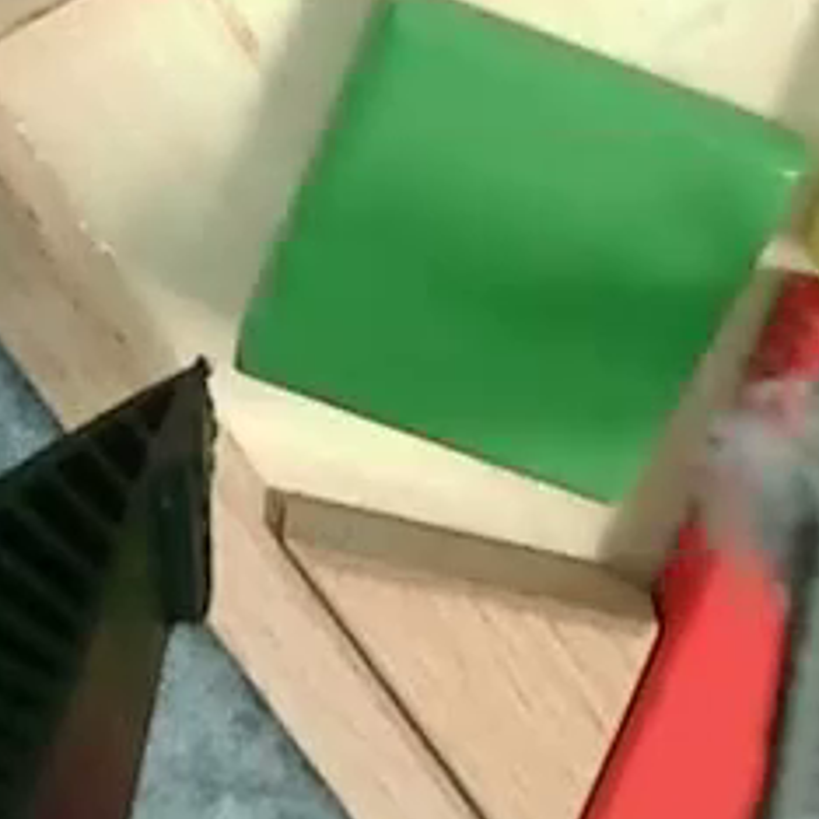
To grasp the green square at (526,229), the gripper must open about 3.5 cm.
